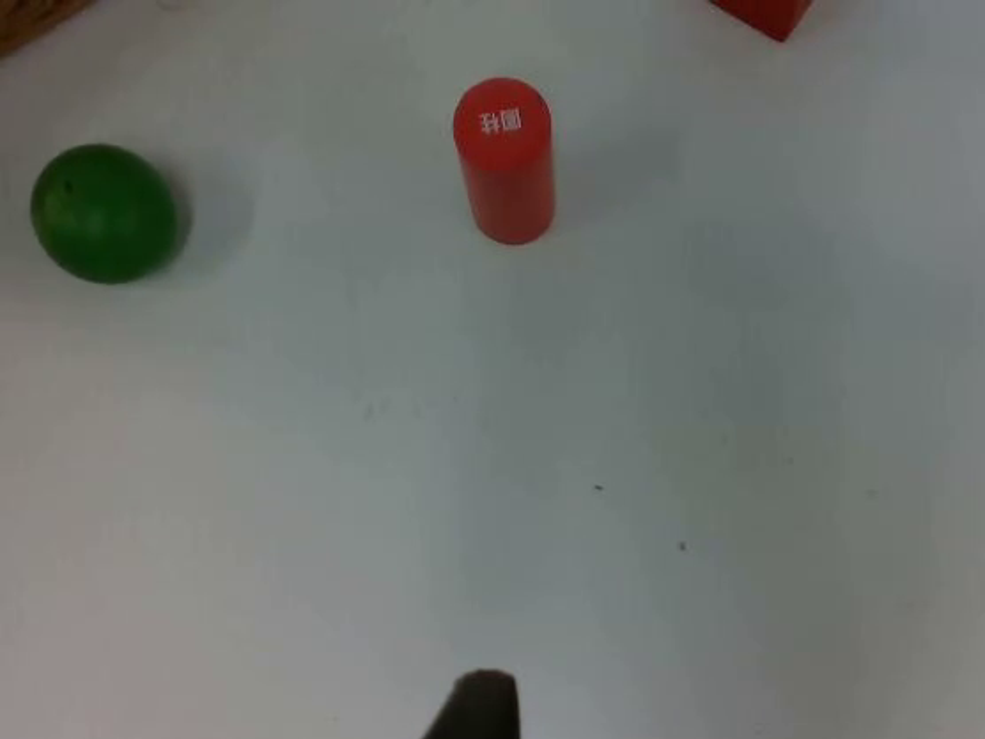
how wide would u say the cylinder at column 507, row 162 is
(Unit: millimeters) 29 mm.
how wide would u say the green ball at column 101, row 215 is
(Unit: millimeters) 44 mm.
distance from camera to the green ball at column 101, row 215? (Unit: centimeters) 33.9 cm.
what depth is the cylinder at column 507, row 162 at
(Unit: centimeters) 31.9 cm.
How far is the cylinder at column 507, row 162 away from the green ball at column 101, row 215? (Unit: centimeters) 12.9 cm.
